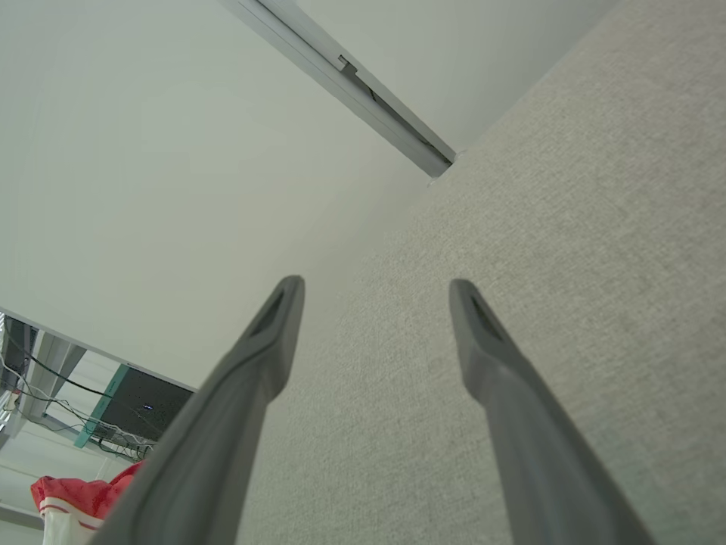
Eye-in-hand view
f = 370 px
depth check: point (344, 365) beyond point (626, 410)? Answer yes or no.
Yes.
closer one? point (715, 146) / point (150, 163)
point (715, 146)
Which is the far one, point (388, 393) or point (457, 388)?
point (388, 393)
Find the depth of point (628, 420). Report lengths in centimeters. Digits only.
13.1
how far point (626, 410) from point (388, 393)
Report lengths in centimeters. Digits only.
14.9
